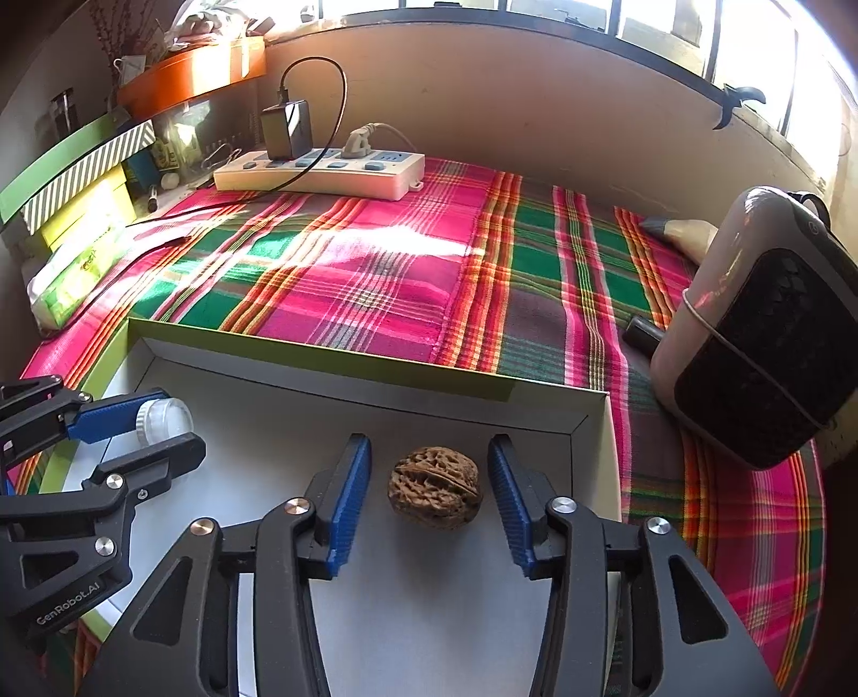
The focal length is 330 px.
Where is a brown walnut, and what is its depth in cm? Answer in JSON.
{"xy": [435, 488], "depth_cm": 10.0}
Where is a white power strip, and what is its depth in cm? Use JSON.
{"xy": [322, 172], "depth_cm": 26.3}
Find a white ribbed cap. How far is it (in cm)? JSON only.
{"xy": [164, 421], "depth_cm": 10.5}
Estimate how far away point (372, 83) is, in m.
0.340
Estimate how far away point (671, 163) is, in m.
0.274
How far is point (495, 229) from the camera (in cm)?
24.5
